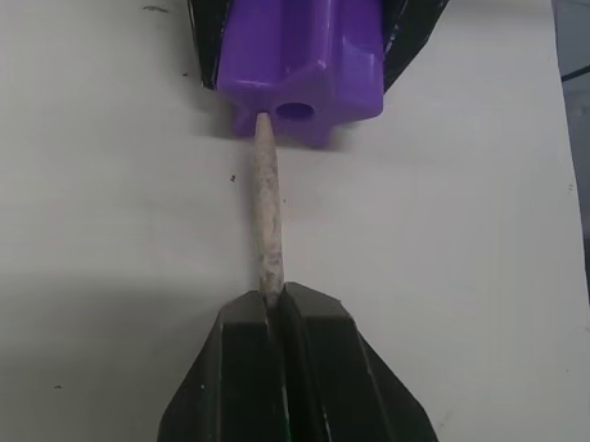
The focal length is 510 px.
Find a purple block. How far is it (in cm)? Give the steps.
Pixel: (301, 54)
Endpoints: (223, 49), (382, 49)
Size in pixels = 382 − 223 = 159 px
Actual size ≈ 3.2 cm
Distance = focal length × actual size / size in pixels = 510 × 3.2 / 159 = 10.3 cm
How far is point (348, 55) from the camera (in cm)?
9.8
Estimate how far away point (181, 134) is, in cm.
11.3
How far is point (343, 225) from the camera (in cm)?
11.2
